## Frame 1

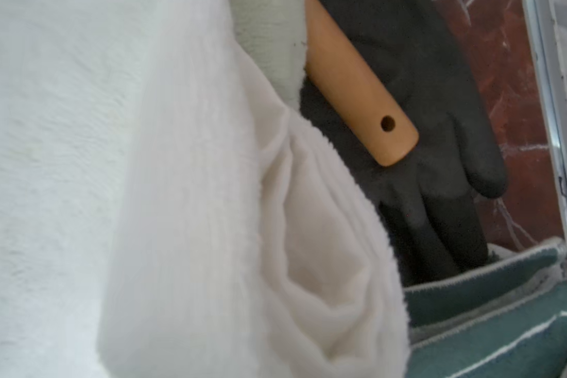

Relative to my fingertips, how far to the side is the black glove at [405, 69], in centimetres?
right 4
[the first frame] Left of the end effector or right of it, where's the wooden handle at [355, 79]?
right
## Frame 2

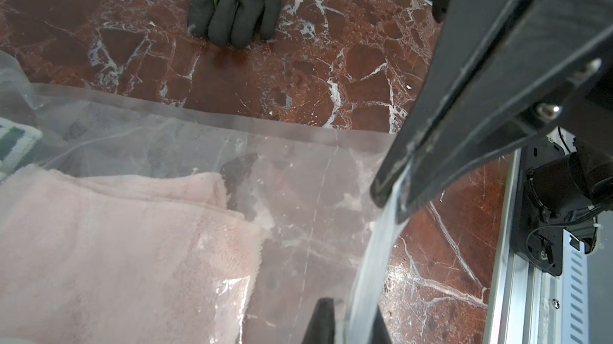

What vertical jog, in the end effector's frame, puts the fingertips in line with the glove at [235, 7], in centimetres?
up 9
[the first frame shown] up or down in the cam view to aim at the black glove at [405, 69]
up
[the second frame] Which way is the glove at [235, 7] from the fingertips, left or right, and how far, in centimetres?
left 14
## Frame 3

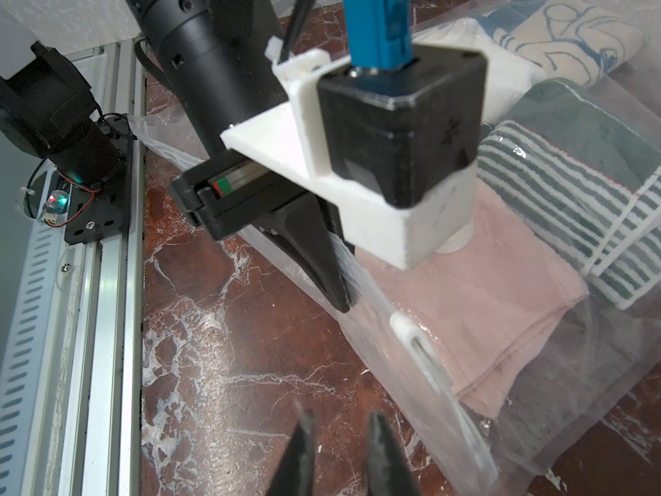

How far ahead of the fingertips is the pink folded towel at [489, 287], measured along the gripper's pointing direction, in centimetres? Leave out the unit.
17
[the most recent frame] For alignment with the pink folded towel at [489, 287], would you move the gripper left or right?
right
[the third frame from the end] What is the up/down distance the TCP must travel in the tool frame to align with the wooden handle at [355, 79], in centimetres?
up 5
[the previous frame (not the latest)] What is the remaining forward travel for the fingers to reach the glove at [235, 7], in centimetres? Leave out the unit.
31
